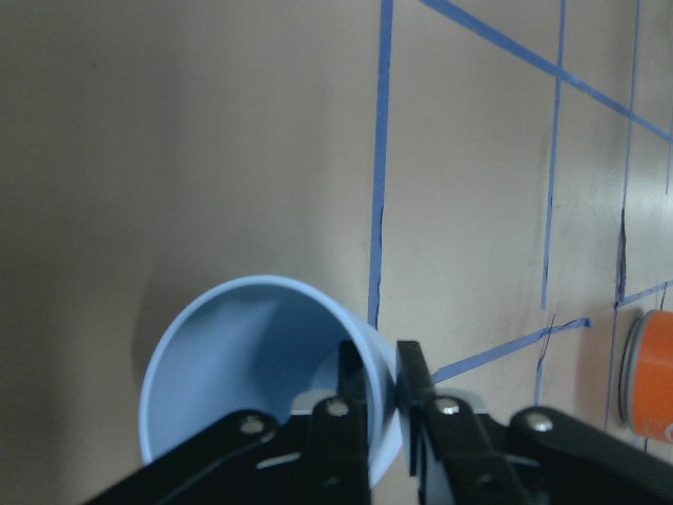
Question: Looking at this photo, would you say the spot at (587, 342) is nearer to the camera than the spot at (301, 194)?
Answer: no

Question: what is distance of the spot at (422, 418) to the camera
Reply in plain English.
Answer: Its depth is about 0.110 meters.

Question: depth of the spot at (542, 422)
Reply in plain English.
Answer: Close to 0.104 meters.

